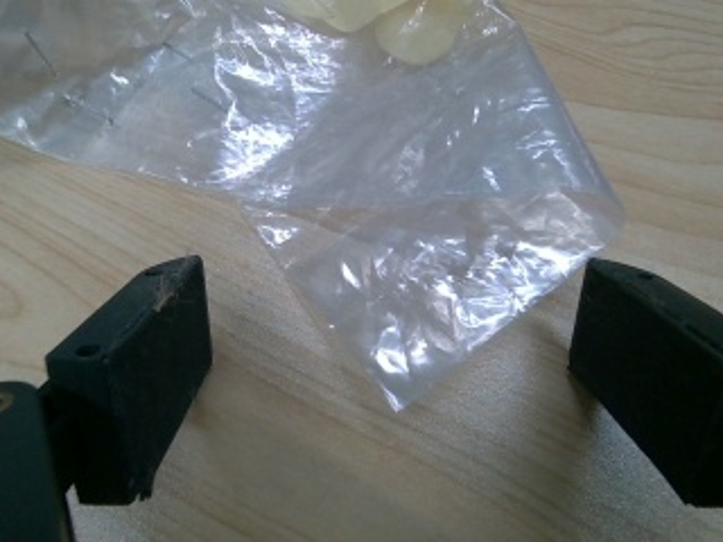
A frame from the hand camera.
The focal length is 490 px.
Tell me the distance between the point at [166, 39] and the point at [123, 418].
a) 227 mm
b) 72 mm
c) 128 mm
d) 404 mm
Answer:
c
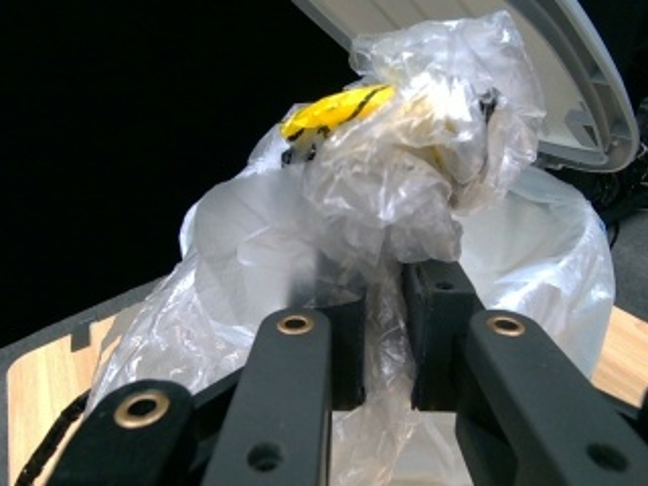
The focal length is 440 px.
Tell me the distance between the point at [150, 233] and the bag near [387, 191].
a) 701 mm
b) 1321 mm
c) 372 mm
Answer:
b
